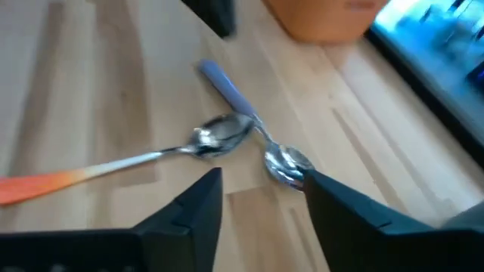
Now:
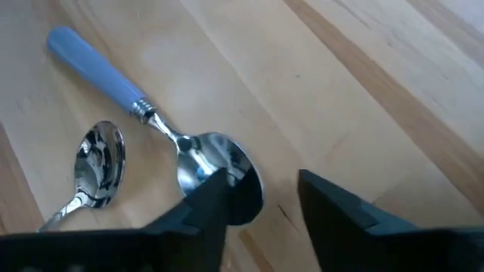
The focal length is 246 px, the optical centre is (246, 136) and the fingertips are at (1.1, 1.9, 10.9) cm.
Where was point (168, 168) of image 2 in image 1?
[256, 155]
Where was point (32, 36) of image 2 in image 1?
[187, 56]
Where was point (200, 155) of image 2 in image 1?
[287, 155]
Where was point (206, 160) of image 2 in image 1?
[291, 158]
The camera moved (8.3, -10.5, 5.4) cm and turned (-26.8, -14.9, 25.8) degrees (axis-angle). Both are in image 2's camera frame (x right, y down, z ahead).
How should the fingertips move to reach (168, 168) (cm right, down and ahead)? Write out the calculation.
In image 1: (256, 155)
Lens distortion: small
Without the rotation = (256, 155) rotated by (26.8, 14.9, -25.8) degrees = (305, 13)
Disparity in y = 13 - 168 = -155 px
Pixels from centre = 13 - 136 = -123 px
Depth = (focal length * move down - pixels from centre * move ahead) / disparity = (246 * (-10.5) - (-123) * 5.4) / (-155) = (-2583 - (-664.2)) / (-155) = -1918.8 / (-155) = 12.4 cm
Right of the camera = (x - centre x) * depth / focal length = (168 - 246) * 12.4 / 246 = -3.9 cm
Down from the camera = (y - centre y) * depth / focal length = (168 - 136) * 12.4 / 246 = 1.6 cm
From the fingertips = (right, down, depth) - fingertips = (-3.9, 1.6, 12.4) - (1.1, 1.9, 10.9) = (-5.0, -0.3, 1.5) cm
Between the fingers? no
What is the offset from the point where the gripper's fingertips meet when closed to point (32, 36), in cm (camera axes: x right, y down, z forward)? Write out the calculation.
In image 1: (187, 56)
Lens distortion: small
Without the rotation = (187, 56) rotated by (26.8, 14.9, -25.8) degrees = (179, -62)
Disparity in x = 179 - 32 = 147 px
Pixels from centre = 179 - 246 = -67 px
Depth = (focal length * move right - pixels from centre * move ahead) / disparity = (246 * 8.3 - (-67) * 5.4) / 147 = (2041.8 - (-361.8)) / 147 = 2403.6 / 147 = 16.4 cm
Right of the camera ≈ -14.5 cm
Down from the camera ≈ -6.7 cm
From the fingertips = (right, down, depth) - fingertips = (-14.5, -6.7, 16.4) - (1.1, 1.9, 10.9) = (-15.6, -8.6, 5.5) cm
Between the fingers? no
